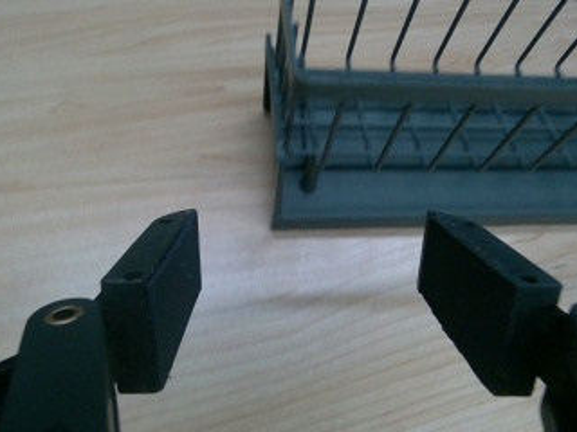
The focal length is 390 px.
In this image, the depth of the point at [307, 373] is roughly 18.7 centimetres.
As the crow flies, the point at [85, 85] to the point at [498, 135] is 27.5 centimetres.
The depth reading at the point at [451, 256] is 9.1 centimetres.
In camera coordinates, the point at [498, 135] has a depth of 26.1 centimetres.
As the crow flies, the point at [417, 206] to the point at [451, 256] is 14.5 centimetres.
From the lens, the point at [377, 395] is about 18.6 centimetres away.
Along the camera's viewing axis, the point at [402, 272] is 21.8 centimetres out.
